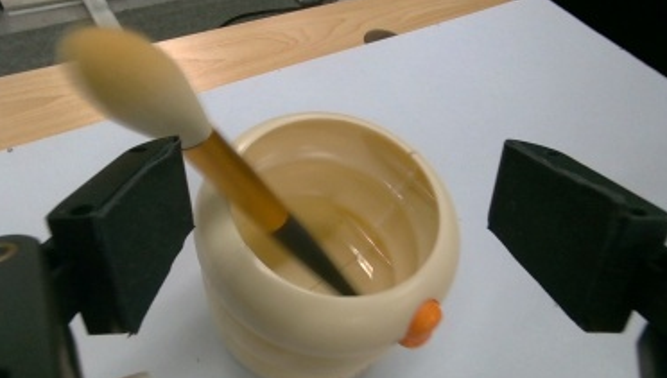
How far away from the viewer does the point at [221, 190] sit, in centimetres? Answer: 13.1 cm.
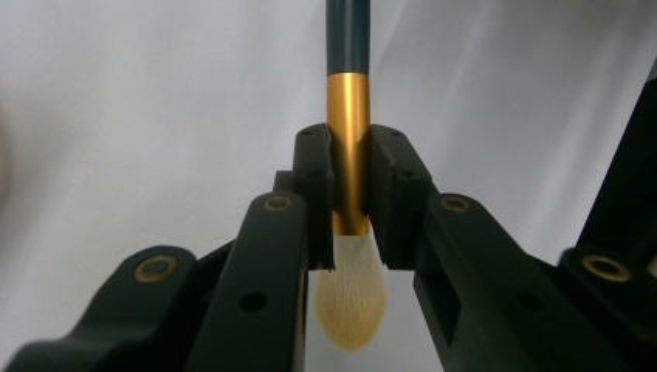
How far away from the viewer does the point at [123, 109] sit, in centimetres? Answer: 15.9 cm.
